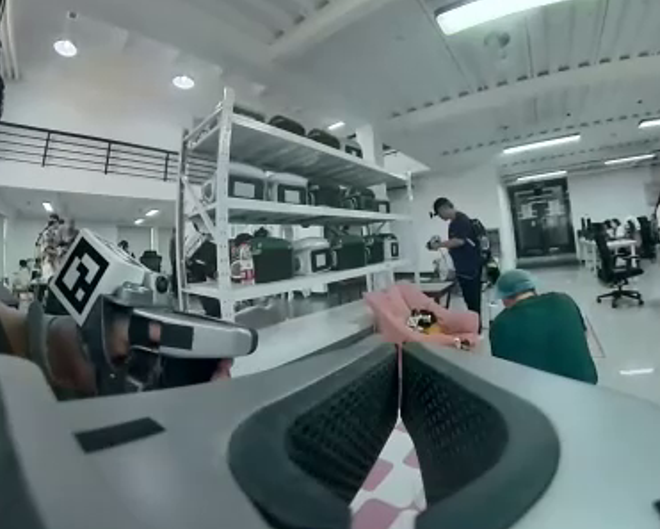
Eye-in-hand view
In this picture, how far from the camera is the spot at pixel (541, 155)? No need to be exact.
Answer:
around 156 inches
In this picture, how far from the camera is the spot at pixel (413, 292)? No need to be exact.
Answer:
around 85 inches
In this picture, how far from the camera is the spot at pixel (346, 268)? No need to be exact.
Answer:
around 81 inches
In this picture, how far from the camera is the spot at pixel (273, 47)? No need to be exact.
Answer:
around 73 inches
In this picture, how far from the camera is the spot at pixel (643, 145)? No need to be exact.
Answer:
around 105 inches
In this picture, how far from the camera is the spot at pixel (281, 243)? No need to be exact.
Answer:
around 65 inches
